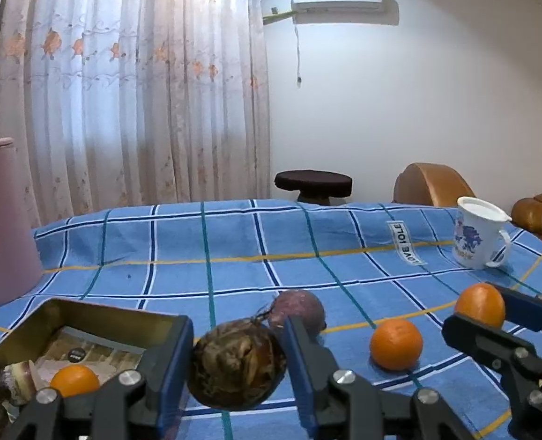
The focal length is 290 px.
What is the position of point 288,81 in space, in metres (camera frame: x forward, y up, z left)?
(2.438, 1.284, -0.192)

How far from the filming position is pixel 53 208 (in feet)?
2.718

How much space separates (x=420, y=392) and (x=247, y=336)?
0.069 m

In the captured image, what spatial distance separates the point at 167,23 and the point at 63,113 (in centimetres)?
79.0

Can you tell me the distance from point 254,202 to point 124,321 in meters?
0.289

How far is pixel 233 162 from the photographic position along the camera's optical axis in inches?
82.45

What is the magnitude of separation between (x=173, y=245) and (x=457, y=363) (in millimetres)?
379

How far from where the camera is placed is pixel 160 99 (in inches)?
50.70

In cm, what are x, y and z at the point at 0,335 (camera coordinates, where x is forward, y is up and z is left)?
(17.9, -11.4, 28.1)

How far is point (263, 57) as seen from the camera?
89.76 inches

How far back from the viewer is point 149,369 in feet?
0.243

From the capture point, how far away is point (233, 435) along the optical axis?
0.472 ft

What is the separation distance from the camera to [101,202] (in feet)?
3.606

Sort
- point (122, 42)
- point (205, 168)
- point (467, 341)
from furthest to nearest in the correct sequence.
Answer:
point (205, 168) > point (122, 42) > point (467, 341)

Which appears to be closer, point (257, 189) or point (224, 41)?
point (224, 41)

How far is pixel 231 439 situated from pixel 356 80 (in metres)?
2.672

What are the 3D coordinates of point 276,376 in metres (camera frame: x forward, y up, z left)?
(0.103, -0.062, -0.003)

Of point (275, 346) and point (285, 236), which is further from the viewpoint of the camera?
point (285, 236)

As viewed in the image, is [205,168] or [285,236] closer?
[285,236]

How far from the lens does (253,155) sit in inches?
91.29

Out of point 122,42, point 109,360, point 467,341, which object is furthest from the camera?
point 122,42

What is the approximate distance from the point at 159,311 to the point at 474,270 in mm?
466

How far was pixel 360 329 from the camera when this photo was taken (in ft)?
0.836
